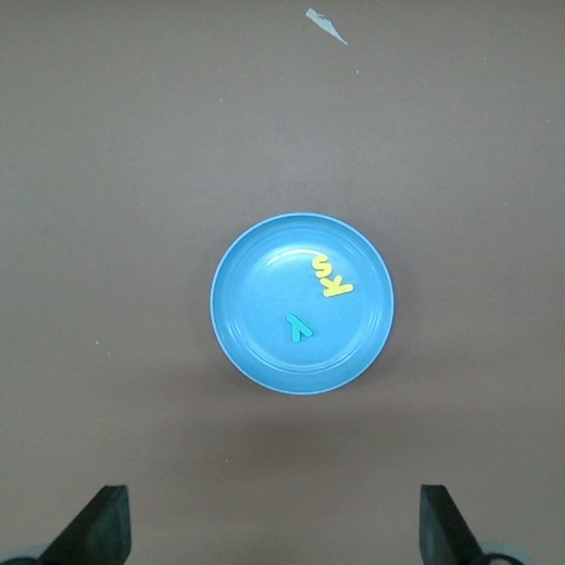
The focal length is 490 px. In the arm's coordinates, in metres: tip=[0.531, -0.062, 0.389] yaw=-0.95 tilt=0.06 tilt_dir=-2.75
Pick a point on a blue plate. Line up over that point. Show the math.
Blue plate: pixel (301, 292)
Where the gripper would land: (302, 316)
Gap right in the image ≈ 0.000 m
Gap up in the image ≈ 0.026 m
Image right, in the arm's axes = (cos(yaw), sin(yaw)) = (cos(-0.95), sin(-0.95)) = (0.582, -0.813)
Image up, in the arm's axes = (-sin(yaw), cos(yaw)) = (0.813, 0.582)
Move = gap right * image right + gap up * image up = 0.000 * (0.582, -0.813) + 0.026 * (0.813, 0.582) = (0.021, 0.015) m
Goal = tip + move = (0.531, -0.062) + (0.021, 0.015) = (0.552, -0.047) m
Distance to move = sqrt(0.021^2 + 0.015^2) = 0.026 m
Lined up before the move (within 0.02 m)? 0.026 >= 0.02, so no
